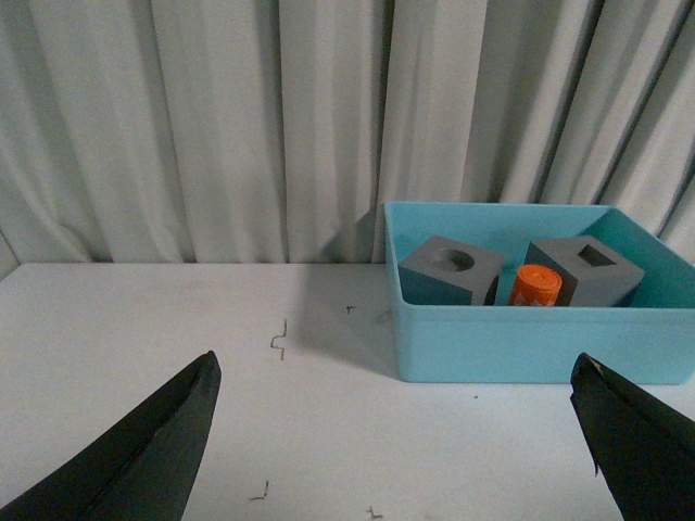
Q1. Say whether point (365,216) is located less than 10 inches from the camera that shot this.
A1. no

Q2. Would you say point (47,437) sits under 7 inches away from the camera?
A2. no

Q3. What depth would a depth sensor at the camera report for point (619,176), in inches? Just the number.
A3. 23

Q4. Compute the depth of point (469,125) in camera coordinates. Report lengths in inches. Just the number.
A4. 21

Q5. How far do you reckon point (139,314) is from point (630,76), in inches? Just the number.
A5. 25

Q6. What's the distance from my viewpoint to point (25,230), in inches? Just the number.
A6. 23

Q7. How much distance separates the camera from point (630,76), in inches? Just the number.
A7. 19

